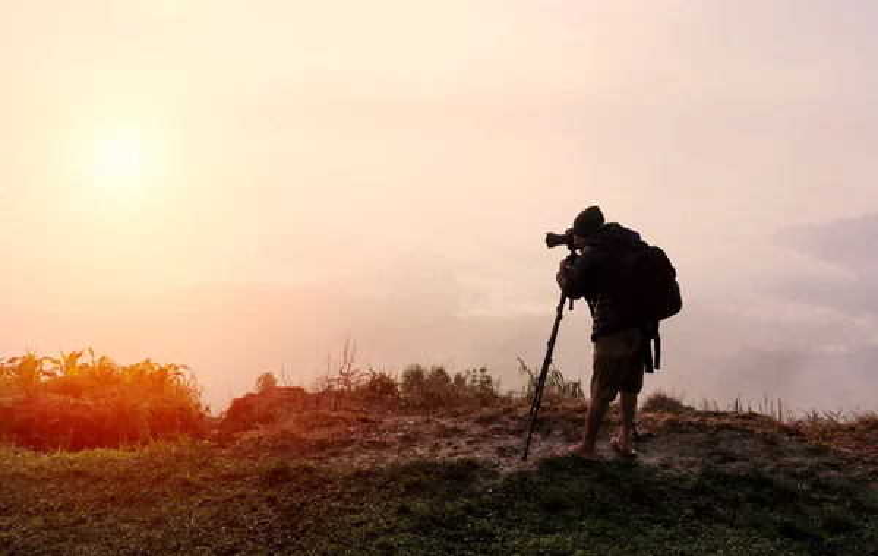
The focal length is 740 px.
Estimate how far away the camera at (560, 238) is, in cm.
821.9
